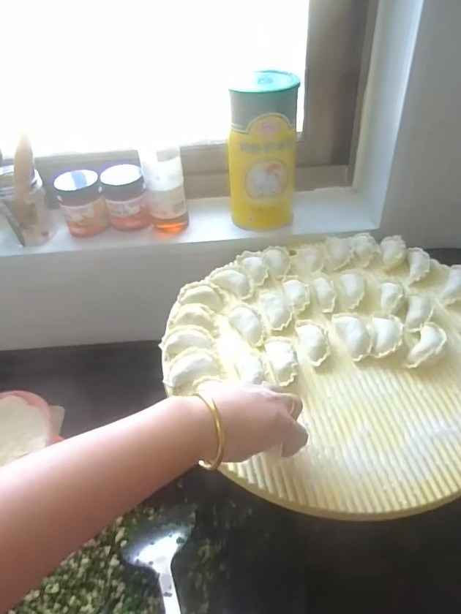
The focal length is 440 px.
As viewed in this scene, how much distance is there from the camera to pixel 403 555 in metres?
0.555

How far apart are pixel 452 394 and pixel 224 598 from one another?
1.119 feet

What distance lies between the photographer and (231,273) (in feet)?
1.962

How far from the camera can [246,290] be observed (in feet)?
1.942

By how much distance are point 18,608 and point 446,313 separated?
588 mm

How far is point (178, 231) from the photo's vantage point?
2.331 feet

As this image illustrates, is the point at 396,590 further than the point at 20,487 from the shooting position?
Yes

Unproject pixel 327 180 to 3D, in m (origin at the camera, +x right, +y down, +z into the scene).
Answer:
(0.167, -0.218, 0.767)

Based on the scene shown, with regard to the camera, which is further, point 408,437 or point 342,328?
point 342,328

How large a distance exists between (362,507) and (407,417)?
4.24 inches

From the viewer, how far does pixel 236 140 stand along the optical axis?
61.5 centimetres

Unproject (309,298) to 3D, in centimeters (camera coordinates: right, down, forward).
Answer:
(10.1, -1.1, 56.4)

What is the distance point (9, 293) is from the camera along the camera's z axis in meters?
0.995

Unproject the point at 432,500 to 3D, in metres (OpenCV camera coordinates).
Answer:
(0.177, 0.169, 0.389)

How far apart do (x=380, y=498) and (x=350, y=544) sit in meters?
0.225

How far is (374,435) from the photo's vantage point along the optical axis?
437mm

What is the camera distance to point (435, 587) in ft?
1.752

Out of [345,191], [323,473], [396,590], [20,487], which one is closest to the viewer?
[20,487]

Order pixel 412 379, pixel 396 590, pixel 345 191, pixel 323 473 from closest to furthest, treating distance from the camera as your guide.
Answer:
pixel 323 473
pixel 412 379
pixel 396 590
pixel 345 191

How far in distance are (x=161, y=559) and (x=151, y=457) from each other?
253mm

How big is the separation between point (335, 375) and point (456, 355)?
135 millimetres

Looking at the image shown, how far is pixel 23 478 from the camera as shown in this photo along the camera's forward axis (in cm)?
24.8

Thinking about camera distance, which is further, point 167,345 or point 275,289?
point 275,289
